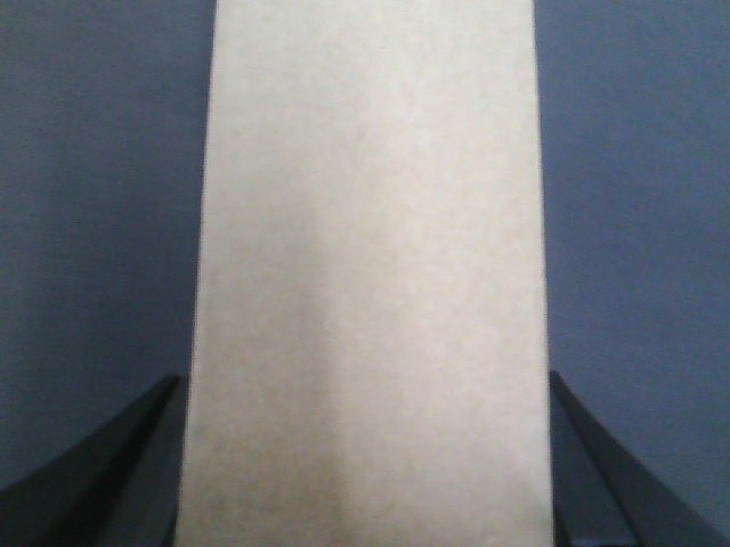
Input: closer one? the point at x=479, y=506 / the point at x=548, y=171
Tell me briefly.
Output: The nearer one is the point at x=479, y=506.
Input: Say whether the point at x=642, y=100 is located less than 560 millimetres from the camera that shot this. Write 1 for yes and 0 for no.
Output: 1
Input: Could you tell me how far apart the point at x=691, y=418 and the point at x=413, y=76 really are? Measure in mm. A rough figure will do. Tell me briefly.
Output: 329 millimetres
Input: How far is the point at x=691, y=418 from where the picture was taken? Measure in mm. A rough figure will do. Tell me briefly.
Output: 332 millimetres.
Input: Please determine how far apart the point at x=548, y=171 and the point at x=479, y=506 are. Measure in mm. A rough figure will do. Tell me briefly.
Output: ~318 millimetres
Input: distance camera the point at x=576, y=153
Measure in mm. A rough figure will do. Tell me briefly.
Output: Looks like 376 millimetres.
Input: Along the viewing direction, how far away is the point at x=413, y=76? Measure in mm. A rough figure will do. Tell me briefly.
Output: The point at x=413, y=76 sits about 92 millimetres away.
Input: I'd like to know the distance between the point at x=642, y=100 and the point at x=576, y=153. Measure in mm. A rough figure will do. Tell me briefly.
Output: Approximately 82 millimetres.
